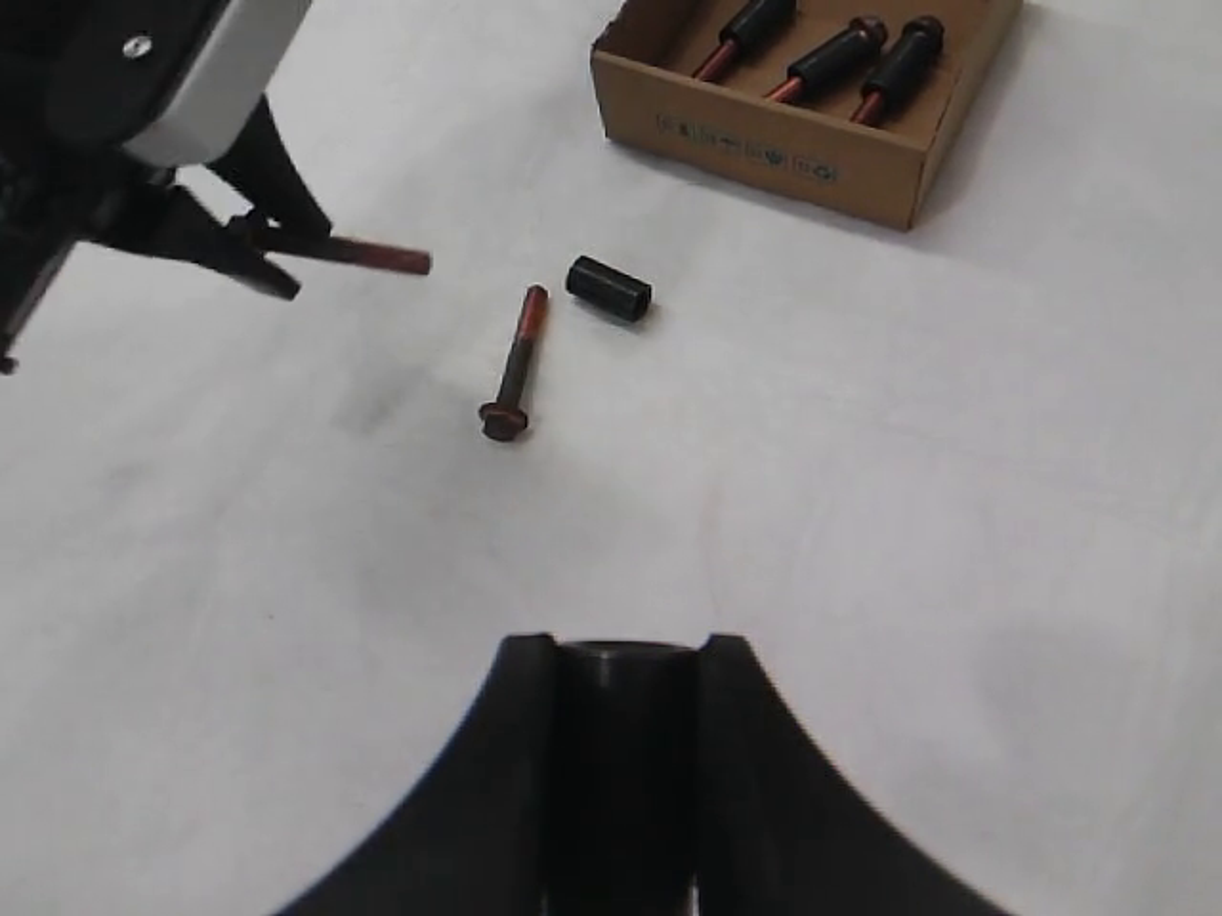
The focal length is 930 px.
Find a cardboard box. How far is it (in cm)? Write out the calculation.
Location: (783, 155)
Edge pixels: (600, 115), (967, 115)
Span in the image = 967 - 600 = 367 px
True span ≈ 15.3 cm
Depth = focal length · true span / span in the image = 930 · 15.3 / 367 = 38.8 cm
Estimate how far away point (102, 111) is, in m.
0.21
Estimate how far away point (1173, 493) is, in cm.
31.6
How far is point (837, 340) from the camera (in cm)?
36.0
